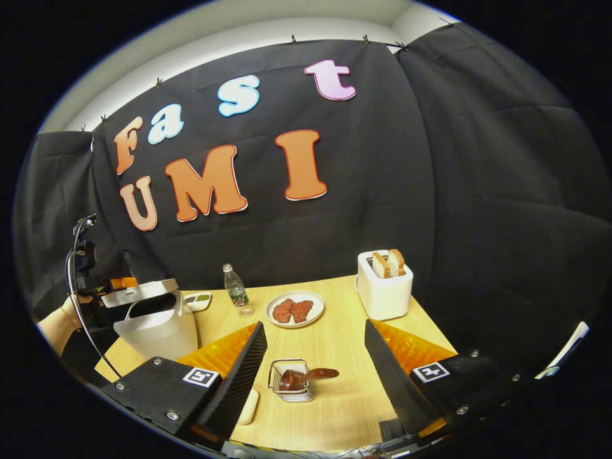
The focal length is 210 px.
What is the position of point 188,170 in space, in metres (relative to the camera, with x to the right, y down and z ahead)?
(-0.501, -0.287, 0.735)

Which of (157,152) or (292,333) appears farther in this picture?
(157,152)

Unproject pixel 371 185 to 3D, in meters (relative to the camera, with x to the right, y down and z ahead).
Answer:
(0.257, -0.195, 0.757)

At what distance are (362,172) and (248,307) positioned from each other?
70.7 cm

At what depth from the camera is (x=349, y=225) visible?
807mm

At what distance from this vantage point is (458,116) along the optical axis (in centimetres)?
49.0

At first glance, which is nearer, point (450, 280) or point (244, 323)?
point (244, 323)

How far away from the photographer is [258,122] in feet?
2.273

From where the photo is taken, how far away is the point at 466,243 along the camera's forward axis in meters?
0.602

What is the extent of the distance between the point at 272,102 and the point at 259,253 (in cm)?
71.8

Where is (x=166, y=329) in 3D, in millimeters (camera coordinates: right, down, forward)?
(-345, 274, 356)

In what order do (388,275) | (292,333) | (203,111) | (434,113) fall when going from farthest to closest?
(203,111), (434,113), (292,333), (388,275)

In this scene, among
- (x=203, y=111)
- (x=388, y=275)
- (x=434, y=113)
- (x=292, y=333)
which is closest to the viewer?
(x=388, y=275)

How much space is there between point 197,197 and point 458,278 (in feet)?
3.790

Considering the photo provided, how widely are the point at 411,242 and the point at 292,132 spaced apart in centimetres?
71.2

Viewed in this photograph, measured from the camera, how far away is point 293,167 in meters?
0.750

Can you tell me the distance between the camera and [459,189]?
0.609 metres

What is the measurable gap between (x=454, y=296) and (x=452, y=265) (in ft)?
0.508

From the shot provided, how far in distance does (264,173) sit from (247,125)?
243 mm

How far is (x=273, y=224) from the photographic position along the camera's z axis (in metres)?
0.813

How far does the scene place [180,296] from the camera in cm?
55.1

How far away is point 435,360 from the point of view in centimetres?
6.9
